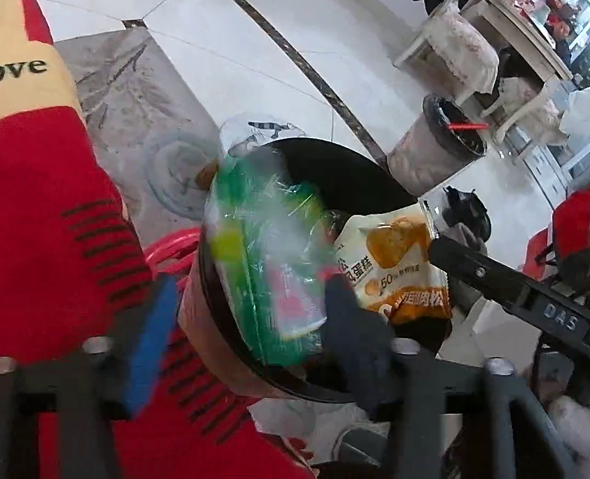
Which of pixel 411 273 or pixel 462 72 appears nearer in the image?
pixel 411 273

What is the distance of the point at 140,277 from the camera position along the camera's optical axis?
14.4 centimetres

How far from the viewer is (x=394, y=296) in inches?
10.67

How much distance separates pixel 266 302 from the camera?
155mm

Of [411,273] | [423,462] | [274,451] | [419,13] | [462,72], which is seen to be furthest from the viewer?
[419,13]

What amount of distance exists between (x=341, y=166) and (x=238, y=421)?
0.737ft

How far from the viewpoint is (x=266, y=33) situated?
1248 mm

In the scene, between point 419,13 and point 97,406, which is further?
point 419,13

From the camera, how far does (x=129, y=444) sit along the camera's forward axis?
10.5 cm

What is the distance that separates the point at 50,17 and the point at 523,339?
68.78 inches

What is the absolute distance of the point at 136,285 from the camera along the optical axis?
14.0 centimetres

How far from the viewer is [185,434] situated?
4.66 inches

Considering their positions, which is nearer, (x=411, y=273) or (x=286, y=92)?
(x=411, y=273)

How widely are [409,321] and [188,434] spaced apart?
0.645ft

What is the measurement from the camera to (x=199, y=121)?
2.766ft

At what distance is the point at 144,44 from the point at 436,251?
1.10m

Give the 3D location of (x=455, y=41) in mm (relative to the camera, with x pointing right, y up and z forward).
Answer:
(873, 975, 1391)

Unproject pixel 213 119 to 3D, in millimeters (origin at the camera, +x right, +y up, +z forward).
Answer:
(-222, 332, 874)

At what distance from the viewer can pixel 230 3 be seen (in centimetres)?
126.3

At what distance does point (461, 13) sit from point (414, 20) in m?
0.37

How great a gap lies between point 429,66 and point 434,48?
626mm

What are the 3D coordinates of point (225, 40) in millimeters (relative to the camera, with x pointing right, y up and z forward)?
(-245, 744, 1090)

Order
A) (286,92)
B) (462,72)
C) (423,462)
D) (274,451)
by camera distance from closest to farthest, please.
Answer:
(423,462) < (274,451) < (286,92) < (462,72)
